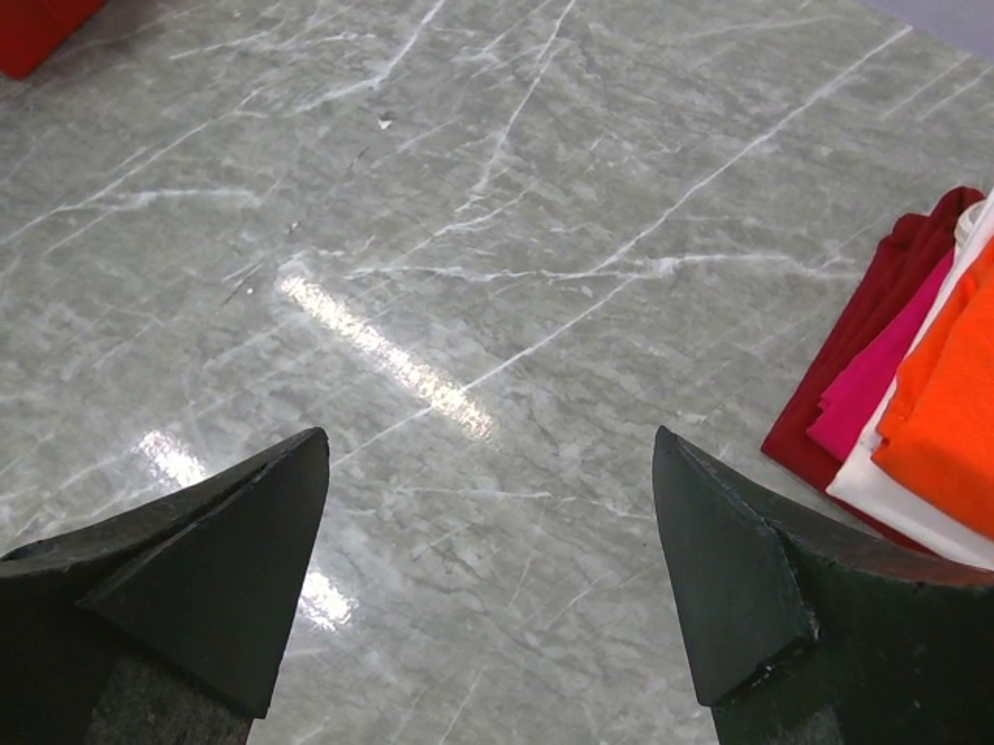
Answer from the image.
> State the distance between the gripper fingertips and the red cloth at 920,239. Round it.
roughly 0.36 meters
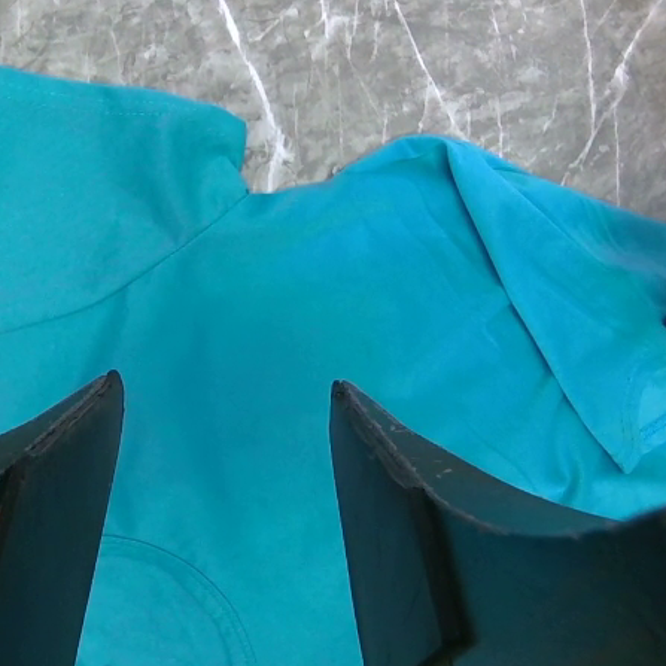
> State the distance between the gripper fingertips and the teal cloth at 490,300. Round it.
roughly 0.27 meters
